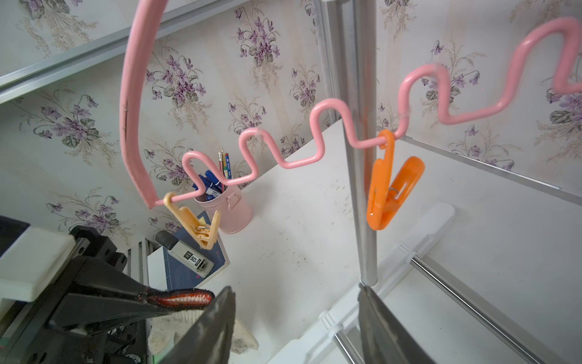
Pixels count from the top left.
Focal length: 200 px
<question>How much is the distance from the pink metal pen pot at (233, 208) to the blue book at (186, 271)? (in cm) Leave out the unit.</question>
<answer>16.5</answer>
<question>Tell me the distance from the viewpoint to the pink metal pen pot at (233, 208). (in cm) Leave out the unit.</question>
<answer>46.2</answer>
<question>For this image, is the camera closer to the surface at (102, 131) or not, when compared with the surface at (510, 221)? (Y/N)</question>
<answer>N.</answer>
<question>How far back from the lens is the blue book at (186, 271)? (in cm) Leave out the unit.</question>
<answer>45.0</answer>
